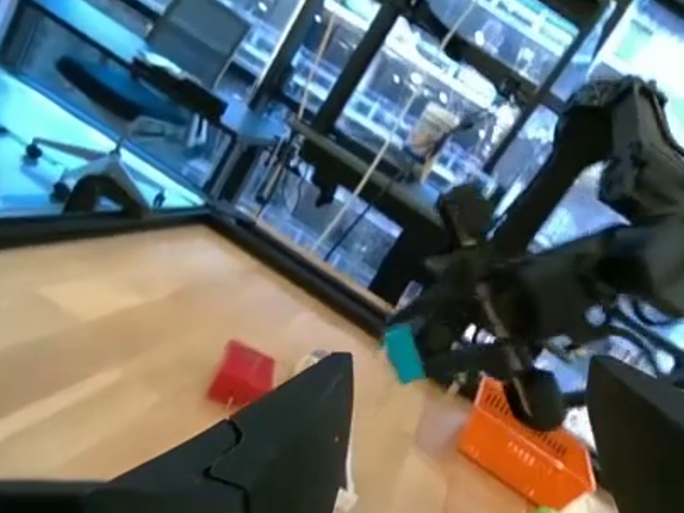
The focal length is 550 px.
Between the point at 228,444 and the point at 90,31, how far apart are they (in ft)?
8.452

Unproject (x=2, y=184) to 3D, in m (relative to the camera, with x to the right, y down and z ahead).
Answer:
(-1.550, -0.328, 2.773)

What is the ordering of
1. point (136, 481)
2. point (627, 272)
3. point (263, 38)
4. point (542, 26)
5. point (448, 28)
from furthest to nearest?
point (263, 38)
point (542, 26)
point (448, 28)
point (627, 272)
point (136, 481)

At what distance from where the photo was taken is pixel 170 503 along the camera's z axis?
0.046 meters

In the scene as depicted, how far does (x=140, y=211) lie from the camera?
26.33 inches

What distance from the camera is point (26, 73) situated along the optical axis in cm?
382.6

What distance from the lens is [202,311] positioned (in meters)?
0.584

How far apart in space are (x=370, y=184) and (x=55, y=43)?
3.301 m

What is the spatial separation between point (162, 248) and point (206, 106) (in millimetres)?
1576

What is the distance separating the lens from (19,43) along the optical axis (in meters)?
3.779

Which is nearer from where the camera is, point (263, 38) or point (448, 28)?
point (448, 28)

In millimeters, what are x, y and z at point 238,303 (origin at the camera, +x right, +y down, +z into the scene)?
(-116, 54, 647)

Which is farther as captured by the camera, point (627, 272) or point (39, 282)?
point (39, 282)

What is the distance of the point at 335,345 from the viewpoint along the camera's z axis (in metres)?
0.684

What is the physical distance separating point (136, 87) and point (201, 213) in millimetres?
2401

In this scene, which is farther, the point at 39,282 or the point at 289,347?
the point at 289,347

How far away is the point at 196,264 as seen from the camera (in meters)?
0.683

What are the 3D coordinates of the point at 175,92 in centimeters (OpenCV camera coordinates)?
(-60.0, -59.9, 214.0)

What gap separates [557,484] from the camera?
55.7 centimetres

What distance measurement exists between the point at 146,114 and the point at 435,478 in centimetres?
270.2

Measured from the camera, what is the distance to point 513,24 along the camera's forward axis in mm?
3384

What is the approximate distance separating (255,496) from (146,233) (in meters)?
0.670

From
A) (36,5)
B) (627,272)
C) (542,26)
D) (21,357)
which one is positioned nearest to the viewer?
(627,272)
